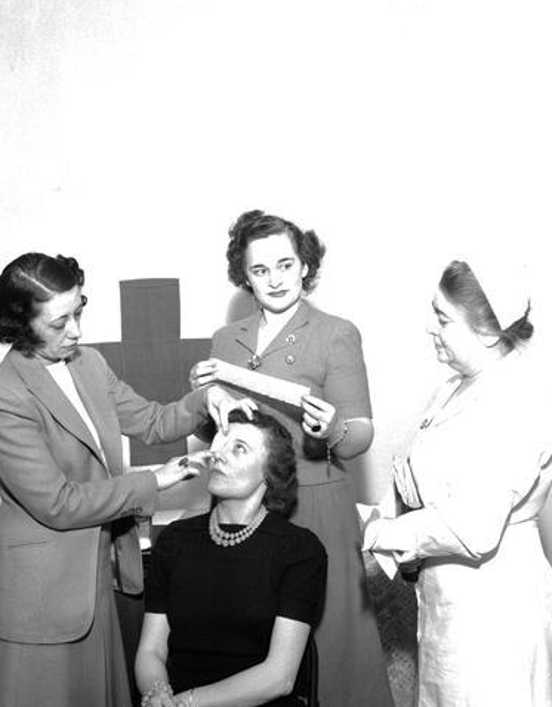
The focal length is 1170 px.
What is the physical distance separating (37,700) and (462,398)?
3.42 ft

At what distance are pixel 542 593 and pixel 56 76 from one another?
235 cm

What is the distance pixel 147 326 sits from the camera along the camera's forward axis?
3.74 m

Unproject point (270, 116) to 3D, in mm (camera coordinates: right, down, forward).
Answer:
(-19, -746, 3692)

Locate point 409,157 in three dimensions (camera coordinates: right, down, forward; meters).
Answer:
(0.42, -0.61, 3.67)

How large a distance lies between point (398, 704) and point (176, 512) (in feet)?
3.60

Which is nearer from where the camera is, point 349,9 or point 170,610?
point 170,610

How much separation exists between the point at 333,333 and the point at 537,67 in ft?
4.80

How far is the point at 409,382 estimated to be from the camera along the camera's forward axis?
3724 millimetres

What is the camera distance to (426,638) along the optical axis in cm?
228

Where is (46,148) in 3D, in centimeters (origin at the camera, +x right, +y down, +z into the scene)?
(-73, -65, 373)

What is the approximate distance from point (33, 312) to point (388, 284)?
160 centimetres

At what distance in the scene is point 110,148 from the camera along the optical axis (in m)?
3.72

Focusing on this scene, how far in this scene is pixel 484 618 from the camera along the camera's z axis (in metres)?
2.17

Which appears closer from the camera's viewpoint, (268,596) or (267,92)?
(268,596)

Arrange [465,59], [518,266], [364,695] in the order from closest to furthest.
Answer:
[518,266]
[364,695]
[465,59]

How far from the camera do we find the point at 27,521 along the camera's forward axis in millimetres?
2358

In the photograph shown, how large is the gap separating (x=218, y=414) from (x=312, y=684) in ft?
1.88

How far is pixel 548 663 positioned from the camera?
7.24ft

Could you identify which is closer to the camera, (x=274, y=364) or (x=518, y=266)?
(x=518, y=266)

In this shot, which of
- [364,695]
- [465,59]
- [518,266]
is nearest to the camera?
[518,266]

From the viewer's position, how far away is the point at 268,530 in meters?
2.37

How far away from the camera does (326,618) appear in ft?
8.51
